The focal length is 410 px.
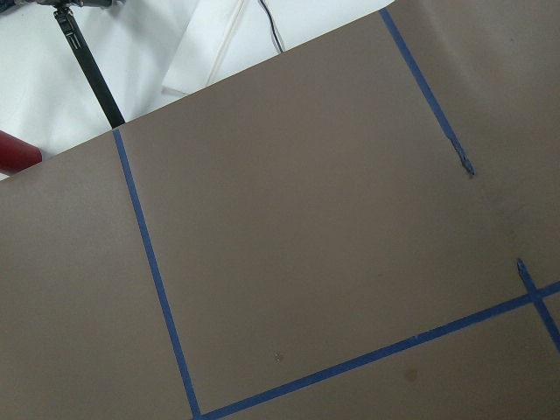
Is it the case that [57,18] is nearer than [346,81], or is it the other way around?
[346,81]

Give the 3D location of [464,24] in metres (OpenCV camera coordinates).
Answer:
(0.234, -0.239, 0.517)

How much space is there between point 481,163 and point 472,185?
1.19 inches

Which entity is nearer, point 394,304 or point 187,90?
point 394,304

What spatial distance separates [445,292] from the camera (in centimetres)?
45.7

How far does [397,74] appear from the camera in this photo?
20.46 inches

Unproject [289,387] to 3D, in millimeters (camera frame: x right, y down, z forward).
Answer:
(10, 200, 466)

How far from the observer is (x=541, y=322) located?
43.3 centimetres

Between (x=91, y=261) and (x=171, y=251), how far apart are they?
11.4 cm

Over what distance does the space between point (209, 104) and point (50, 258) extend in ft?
0.99

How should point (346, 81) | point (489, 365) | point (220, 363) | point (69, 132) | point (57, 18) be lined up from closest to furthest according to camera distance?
point (489, 365)
point (220, 363)
point (346, 81)
point (57, 18)
point (69, 132)

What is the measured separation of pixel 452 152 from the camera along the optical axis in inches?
19.18

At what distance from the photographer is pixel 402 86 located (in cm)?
51.5

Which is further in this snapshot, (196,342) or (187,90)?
(187,90)

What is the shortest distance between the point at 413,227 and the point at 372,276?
7.5cm

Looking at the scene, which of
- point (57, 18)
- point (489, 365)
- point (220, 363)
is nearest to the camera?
point (489, 365)

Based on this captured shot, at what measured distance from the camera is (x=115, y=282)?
1.744 feet

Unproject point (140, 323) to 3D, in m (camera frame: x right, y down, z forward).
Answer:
(-0.177, 0.140, 0.514)

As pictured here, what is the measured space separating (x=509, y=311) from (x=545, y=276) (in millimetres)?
55

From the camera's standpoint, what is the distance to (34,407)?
516 millimetres

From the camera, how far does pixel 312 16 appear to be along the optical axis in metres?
0.67

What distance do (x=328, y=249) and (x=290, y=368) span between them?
145 mm

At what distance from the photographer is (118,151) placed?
1.873 feet
